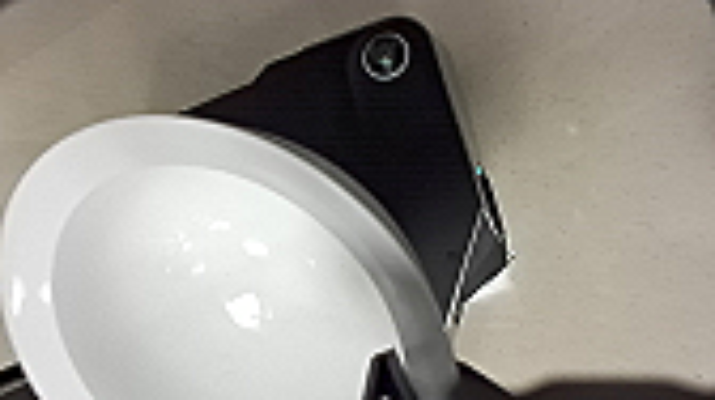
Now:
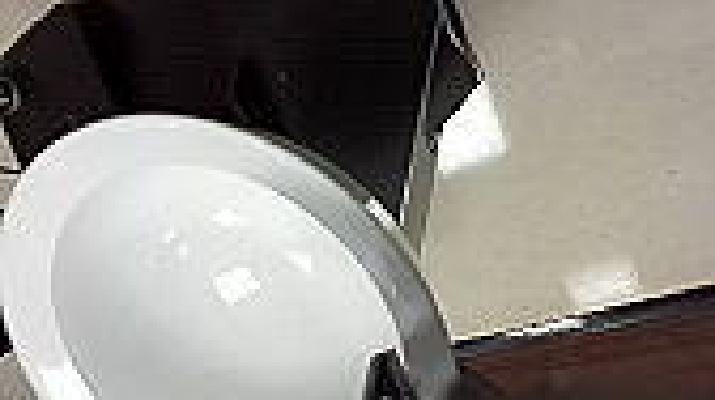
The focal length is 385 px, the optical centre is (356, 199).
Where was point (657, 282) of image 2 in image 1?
out of view
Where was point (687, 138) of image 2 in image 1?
[709, 339]
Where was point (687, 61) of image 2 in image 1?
[703, 263]
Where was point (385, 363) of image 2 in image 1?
on the gripper
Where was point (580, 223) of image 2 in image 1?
out of view
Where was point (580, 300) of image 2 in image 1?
out of view
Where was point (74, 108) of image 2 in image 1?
hidden
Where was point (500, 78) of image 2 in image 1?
[520, 248]
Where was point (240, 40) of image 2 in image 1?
hidden
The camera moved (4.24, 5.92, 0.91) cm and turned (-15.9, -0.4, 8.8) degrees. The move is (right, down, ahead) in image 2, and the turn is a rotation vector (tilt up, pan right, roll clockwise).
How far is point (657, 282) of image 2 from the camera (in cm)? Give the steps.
Same point in image 1: out of view, so can't triangulate
Estimated depth ≈ 68.8 cm
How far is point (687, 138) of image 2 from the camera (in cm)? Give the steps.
Same point in image 1: (709, 339)
Lens distortion: small
Corrected for the turn = (709, 339) rotated by (15.9, 0.4, -8.8) degrees = (708, 175)
Disparity in y = 175 − 138 = 37 px
Pixels from centre = 175 − 199 = -24 px
Depth = (focal length × move down − pixels from centre × move ahead) ÷ disparity = (385 × 5.92 − (-24) × 0.91) ÷ 37 = (2279.2 − (-21.84)) ÷ 37 = 2301.04 ÷ 37 = 62.2 cm
